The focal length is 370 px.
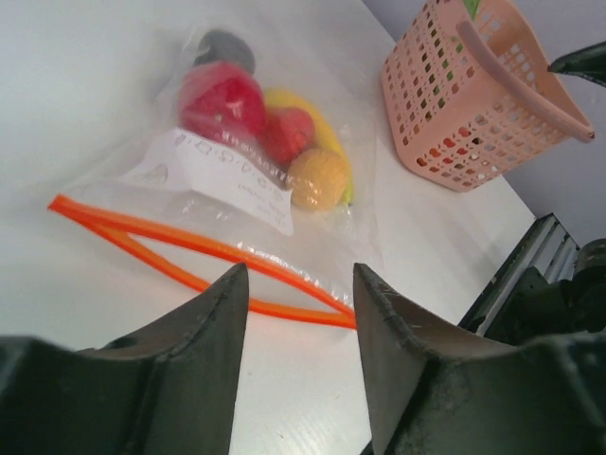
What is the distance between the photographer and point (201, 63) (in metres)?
0.323

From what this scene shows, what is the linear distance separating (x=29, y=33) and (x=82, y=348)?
0.888 feet

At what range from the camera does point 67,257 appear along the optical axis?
24.3 centimetres

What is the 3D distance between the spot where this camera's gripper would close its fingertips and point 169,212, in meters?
0.120

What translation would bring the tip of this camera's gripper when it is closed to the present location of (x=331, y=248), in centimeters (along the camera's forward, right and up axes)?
(21.0, 2.8, -0.1)

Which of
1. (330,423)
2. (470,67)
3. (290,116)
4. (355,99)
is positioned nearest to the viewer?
(330,423)

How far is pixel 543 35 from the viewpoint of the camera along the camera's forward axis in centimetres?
61.1

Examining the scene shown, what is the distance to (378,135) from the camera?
0.517 metres

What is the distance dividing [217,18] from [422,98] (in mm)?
278

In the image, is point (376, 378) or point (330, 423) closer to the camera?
point (376, 378)

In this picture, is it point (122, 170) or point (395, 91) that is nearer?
point (122, 170)

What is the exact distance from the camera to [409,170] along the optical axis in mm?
514

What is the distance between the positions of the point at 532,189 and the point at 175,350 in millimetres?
792

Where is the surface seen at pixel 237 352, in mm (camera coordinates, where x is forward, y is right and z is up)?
(122, -23, -41)

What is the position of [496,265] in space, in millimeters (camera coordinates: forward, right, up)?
(515, 268, -53)

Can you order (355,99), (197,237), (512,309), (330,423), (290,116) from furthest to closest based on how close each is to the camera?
(355,99)
(512,309)
(290,116)
(330,423)
(197,237)

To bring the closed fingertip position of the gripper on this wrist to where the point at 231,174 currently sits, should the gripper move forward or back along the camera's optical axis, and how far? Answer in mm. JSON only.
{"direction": "forward", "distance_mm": 106}

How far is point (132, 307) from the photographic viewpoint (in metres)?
0.249

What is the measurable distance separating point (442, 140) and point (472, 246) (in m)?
0.156

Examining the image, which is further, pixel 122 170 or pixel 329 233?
pixel 329 233

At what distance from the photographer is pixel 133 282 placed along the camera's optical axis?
0.257m

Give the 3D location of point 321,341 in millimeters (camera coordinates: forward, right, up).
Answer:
(312, 13, -96)

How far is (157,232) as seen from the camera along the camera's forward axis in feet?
0.729

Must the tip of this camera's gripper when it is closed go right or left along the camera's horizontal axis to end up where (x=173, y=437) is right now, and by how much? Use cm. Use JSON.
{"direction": "left", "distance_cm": 2.3}

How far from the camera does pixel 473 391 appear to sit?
0.165 ft

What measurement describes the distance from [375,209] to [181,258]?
0.777ft

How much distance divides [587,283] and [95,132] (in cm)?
49.6
